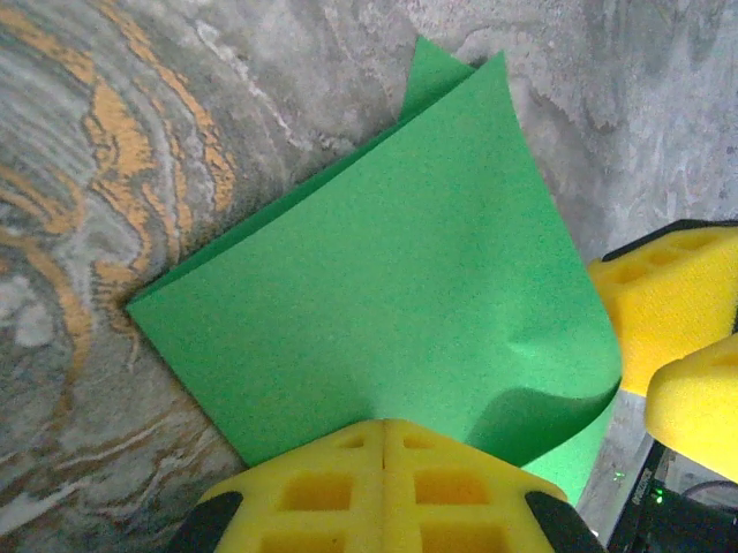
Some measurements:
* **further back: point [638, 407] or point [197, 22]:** point [638, 407]
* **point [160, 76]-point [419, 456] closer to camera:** point [160, 76]
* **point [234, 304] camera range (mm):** 64
